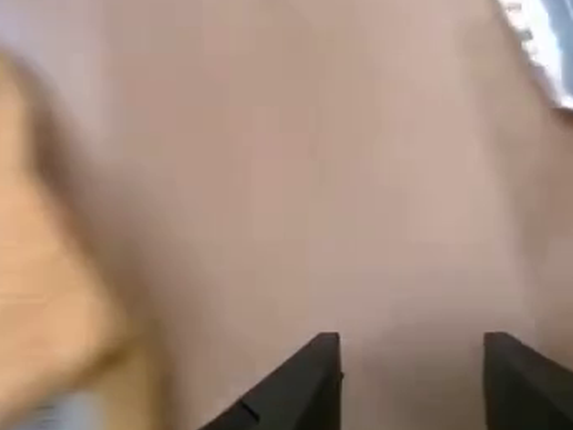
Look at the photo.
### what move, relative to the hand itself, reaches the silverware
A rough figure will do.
36 millimetres to the right, 68 millimetres up and 43 millimetres forward in the hand's frame.

